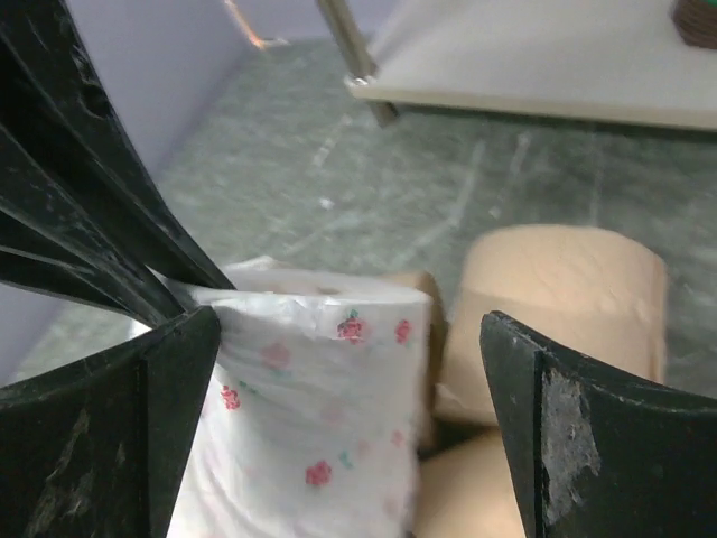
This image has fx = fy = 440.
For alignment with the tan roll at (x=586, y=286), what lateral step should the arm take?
right 11.3 cm
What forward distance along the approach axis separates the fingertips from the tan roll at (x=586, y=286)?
5.0 cm
